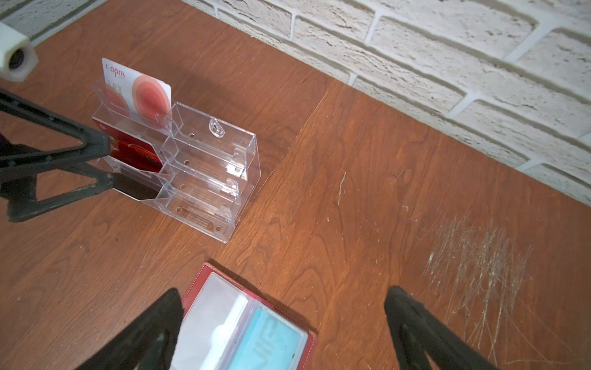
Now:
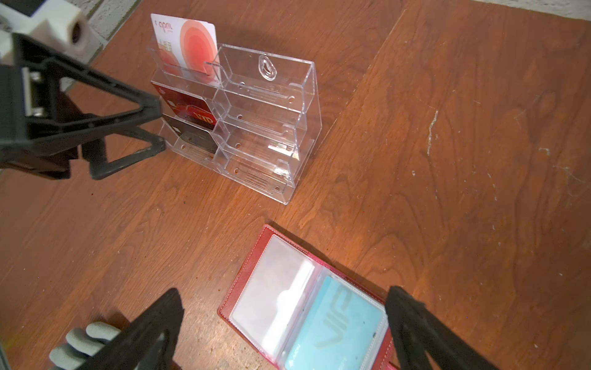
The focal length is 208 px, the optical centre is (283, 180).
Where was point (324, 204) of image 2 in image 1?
[259, 243]
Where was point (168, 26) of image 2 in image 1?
[121, 73]
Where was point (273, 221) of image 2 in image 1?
[212, 259]
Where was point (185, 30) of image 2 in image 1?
[139, 81]
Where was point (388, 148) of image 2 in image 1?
[311, 198]
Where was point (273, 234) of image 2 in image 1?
[212, 271]
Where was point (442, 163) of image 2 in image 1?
[347, 212]
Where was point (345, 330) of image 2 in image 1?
[270, 356]
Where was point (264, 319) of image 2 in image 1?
[197, 356]
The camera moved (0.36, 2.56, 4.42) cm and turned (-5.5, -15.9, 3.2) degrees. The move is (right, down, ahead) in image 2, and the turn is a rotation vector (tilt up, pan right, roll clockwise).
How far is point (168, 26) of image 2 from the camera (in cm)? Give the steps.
Same point in image 1: (121, 73)
Lens distortion: small, but non-square pixels can throw off triangulation
Depth ≈ 22.0 cm
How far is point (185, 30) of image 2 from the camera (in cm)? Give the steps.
Same point in image 1: (139, 81)
Lens distortion: small, but non-square pixels can throw off triangulation
Depth ≈ 21.3 cm
